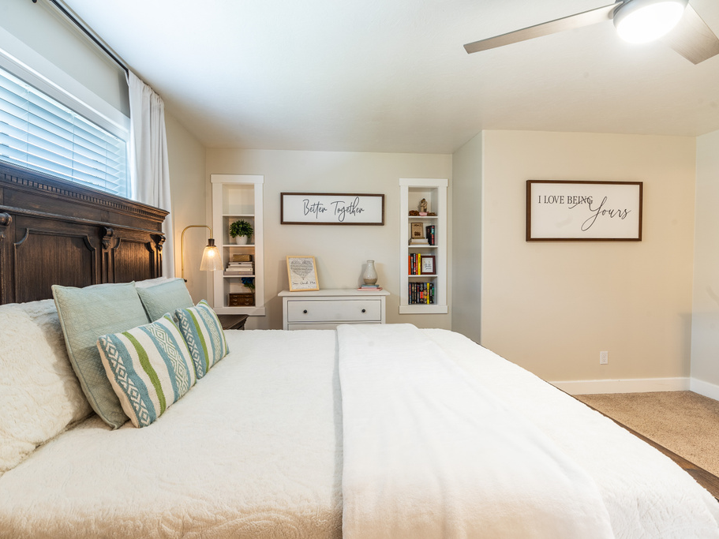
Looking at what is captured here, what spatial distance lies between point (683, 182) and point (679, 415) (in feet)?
6.86

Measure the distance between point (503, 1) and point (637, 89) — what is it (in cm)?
148

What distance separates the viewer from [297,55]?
1870 mm

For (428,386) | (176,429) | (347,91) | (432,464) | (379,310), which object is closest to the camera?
(432,464)

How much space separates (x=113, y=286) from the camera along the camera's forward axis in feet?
4.50

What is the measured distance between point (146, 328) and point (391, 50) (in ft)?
5.85

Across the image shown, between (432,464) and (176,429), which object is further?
(176,429)

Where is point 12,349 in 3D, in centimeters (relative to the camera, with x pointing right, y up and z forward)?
(-93, -21, 89)

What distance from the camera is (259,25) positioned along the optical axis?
1633 millimetres

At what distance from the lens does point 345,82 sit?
2.16 m

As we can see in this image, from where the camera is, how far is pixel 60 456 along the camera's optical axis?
2.75 ft

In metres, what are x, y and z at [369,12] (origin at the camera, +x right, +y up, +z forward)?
(0.04, 1.17, 1.54)

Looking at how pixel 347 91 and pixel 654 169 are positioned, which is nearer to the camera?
pixel 347 91

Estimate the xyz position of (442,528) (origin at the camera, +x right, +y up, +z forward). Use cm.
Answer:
(17, -53, 69)

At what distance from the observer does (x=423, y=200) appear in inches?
149

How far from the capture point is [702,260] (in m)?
3.11

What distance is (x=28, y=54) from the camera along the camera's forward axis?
1413 mm

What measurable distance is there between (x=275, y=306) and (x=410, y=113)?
2286 mm

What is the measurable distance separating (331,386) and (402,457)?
0.56 meters

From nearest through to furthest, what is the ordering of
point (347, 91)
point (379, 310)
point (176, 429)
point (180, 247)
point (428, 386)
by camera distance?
1. point (176, 429)
2. point (428, 386)
3. point (347, 91)
4. point (180, 247)
5. point (379, 310)

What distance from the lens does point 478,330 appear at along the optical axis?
10.3ft

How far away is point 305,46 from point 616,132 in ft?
9.63
